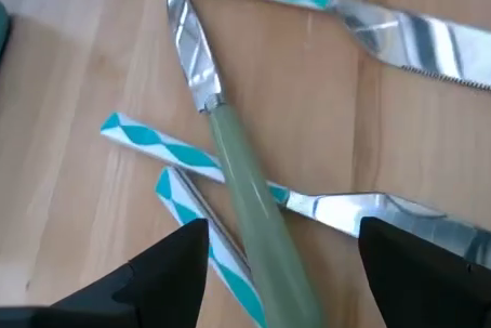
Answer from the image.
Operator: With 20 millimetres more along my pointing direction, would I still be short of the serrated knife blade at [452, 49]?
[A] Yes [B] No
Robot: [A] Yes
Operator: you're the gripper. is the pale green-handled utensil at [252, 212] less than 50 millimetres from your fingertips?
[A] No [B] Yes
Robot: [B] Yes
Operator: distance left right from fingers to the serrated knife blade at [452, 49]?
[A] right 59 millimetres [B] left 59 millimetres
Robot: [A] right 59 millimetres
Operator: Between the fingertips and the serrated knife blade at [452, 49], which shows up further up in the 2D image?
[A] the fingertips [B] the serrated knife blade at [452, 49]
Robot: [B] the serrated knife blade at [452, 49]
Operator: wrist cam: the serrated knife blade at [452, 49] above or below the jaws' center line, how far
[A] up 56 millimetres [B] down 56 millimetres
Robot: [A] up 56 millimetres
